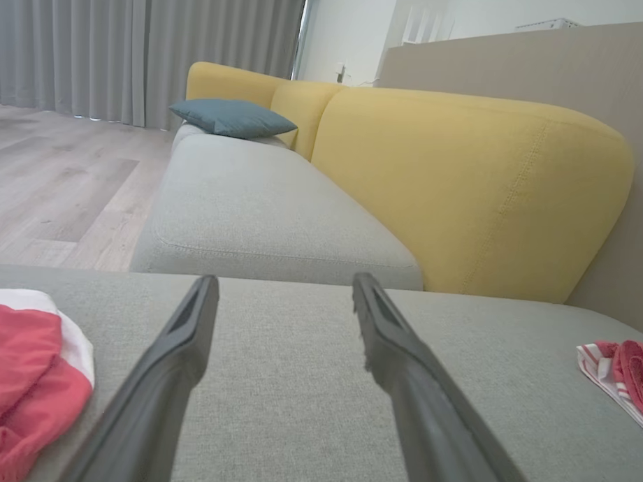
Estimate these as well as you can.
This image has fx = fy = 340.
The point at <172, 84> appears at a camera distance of 11 feet.
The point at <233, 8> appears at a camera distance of 10 feet.
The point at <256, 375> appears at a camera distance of 1 foot.
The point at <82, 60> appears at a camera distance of 9 feet.
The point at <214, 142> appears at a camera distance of 4 feet.
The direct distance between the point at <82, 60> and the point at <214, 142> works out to 9 feet.
